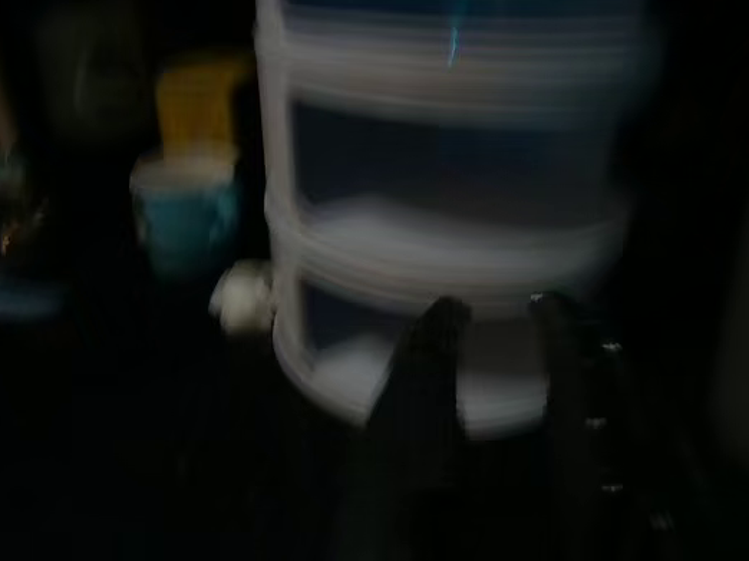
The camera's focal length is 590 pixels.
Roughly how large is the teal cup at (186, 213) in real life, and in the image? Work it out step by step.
True size ≈ 10.9 cm
Edges: (181, 153), (192, 277)
Apparent size = √((192 - 181)² + (277 - 153)²) = 124 px
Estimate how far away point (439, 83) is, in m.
0.266
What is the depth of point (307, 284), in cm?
33.7
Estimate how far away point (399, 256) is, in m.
0.306
